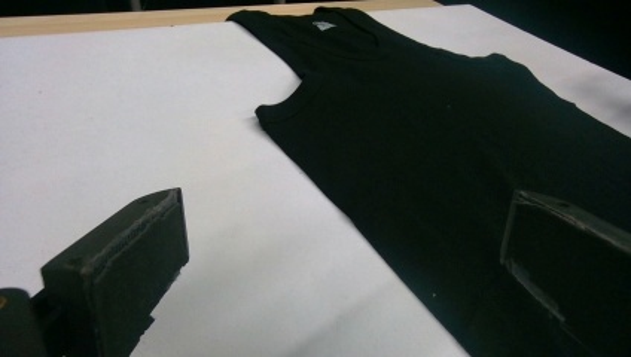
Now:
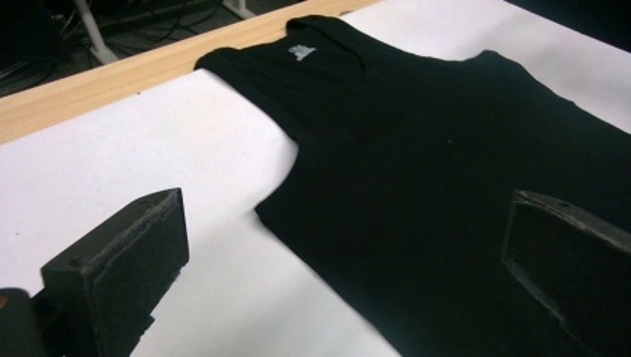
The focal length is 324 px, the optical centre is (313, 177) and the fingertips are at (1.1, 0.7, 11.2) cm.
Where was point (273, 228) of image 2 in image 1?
[269, 131]
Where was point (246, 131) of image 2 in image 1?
[261, 66]
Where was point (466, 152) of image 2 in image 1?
[464, 117]
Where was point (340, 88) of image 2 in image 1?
[352, 54]
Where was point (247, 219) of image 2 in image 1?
[248, 122]
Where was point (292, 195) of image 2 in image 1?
[293, 111]
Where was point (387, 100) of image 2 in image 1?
[395, 69]
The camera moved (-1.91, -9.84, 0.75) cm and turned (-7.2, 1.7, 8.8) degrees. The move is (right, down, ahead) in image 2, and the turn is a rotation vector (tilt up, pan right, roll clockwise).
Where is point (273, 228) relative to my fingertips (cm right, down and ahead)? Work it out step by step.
In image 1: (269, 131)
Lens distortion: small
With the camera's turn undone = (269, 131) rotated by (7.2, -1.7, -8.8) degrees = (248, 97)
Shift in y = 97 - 228 = -131 px
Pixels from centre = 97 - 177 = -80 px
Depth = (focal length * move down - pixels from centre * move ahead) / shift = (324 * (-9.84) - (-80) * 0.75) / (-131) = (-3188.16 - (-60)) / (-131) = -3128.16 / (-131) = 23.9 cm
Right of the camera = (x - centre x) * depth / focal length = (273 - 313) * 23.9 / 324 = -3.0 cm
Down from the camera = (y - centre y) * depth / focal length = (228 - 177) * 23.9 / 324 = 3.8 cm
From the fingertips = (right, down, depth) - fingertips = (-3.0, 3.8, 23.9) - (1.1, 0.7, 11.2) = (-4.1, 3.1, 12.7) cm
Is that point where the fingertips would close? no
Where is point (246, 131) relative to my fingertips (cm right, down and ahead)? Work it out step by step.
In image 1: (261, 66)
Lens distortion: small
With the camera's turn undone = (261, 66) rotated by (7.2, -1.7, -8.8) degrees = (228, 28)
Shift in y = 28 - 131 = -103 px
Pixels from centre = 28 - 177 = -149 px
Depth = (focal length * move down - pixels from centre * move ahead) / shift = (324 * (-9.84) - (-149) * 0.75) / (-103) = (-3188.16 - (-111.75)) / (-103) = -3076.41 / (-103) = 29.9 cm
Right of the camera = (x - centre x) * depth / focal length = (246 - 313) * 29.9 / 324 = -6.2 cm
Down from the camera = (y - centre y) * depth / focal length = (131 - 177) * 29.9 / 324 = -4.2 cm
From the fingertips = (right, down, depth) - fingertips = (-6.2, -4.2, 29.9) - (1.1, 0.7, 11.2) = (-7.3, -4.9, 18.7) cm
Is that point where the fingertips would close? no
